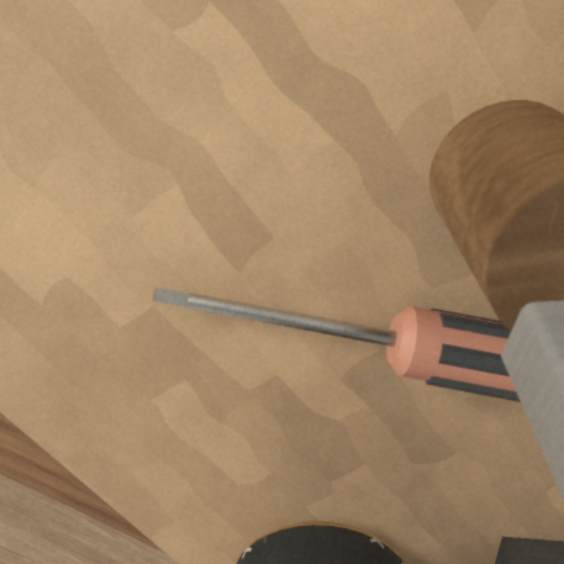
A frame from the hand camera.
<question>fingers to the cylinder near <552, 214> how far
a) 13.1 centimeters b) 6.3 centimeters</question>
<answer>b)</answer>
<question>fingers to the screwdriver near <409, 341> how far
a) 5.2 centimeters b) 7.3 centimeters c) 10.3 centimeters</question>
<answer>b)</answer>
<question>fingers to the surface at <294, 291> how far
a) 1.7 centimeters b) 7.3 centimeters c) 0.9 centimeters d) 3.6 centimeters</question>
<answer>b)</answer>
